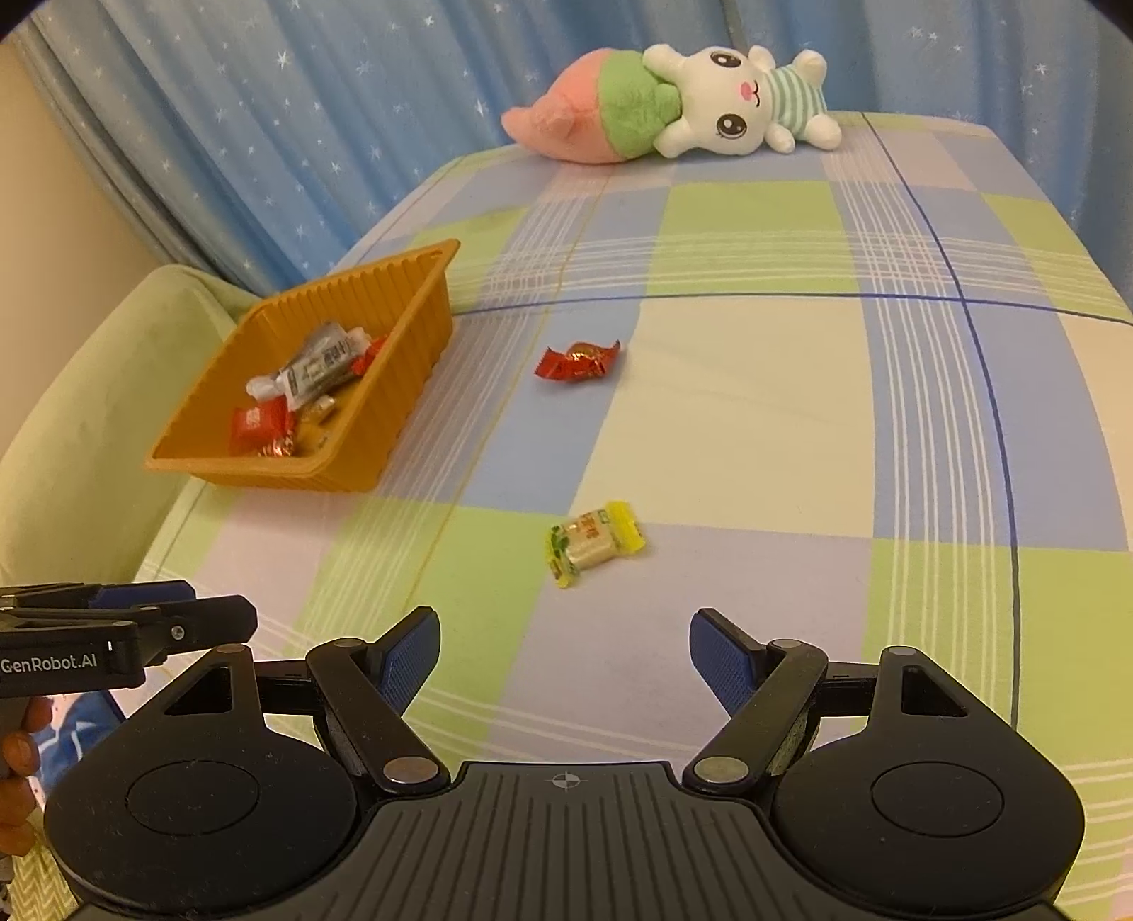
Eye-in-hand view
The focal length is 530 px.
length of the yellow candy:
47 mm.
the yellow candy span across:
25 mm.
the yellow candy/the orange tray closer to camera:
The yellow candy.
